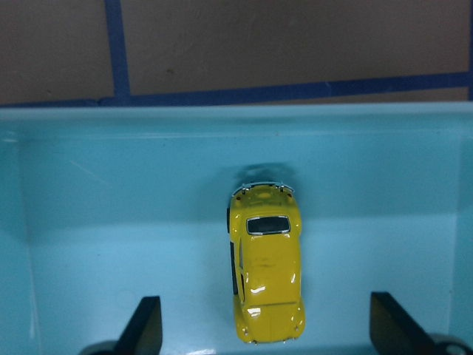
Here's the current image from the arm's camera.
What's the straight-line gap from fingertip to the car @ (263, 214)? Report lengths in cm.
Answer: 5.2 cm
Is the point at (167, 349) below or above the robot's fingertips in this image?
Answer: below
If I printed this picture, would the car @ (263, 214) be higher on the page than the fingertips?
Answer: yes
